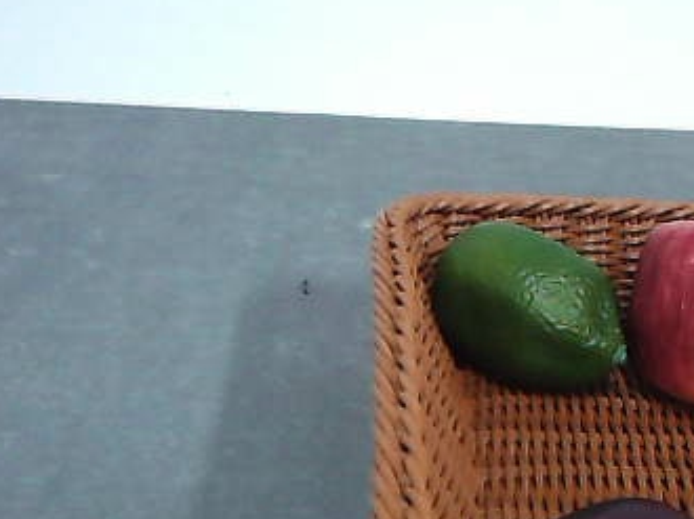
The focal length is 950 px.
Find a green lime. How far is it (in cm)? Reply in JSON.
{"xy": [526, 307], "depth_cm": 35.3}
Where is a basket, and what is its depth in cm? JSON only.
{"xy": [480, 461], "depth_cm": 34.0}
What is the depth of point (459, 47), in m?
0.693
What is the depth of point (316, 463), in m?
0.351
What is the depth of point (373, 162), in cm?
63.6
